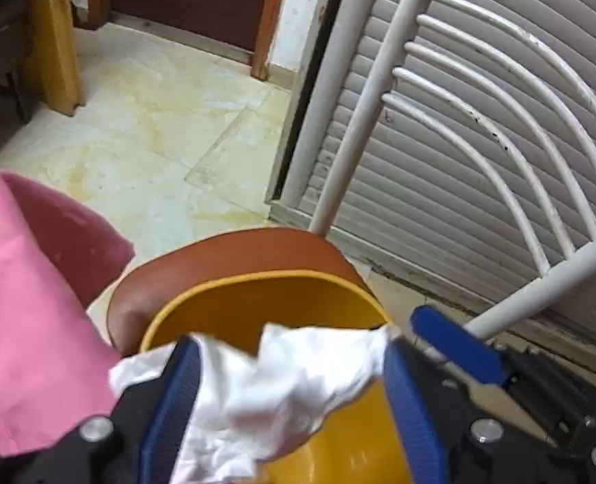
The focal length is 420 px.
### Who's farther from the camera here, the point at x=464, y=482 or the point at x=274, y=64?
point at x=274, y=64

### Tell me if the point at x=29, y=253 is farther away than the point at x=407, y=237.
No

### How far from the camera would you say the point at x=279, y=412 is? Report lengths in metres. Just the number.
0.148

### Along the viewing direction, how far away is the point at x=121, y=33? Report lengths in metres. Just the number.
1.585

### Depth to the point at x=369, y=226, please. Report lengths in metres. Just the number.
1.052

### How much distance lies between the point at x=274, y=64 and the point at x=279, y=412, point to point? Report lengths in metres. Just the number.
1.558

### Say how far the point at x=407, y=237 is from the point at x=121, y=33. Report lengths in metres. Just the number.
1.490

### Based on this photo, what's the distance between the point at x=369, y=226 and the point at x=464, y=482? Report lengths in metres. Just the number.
1.000

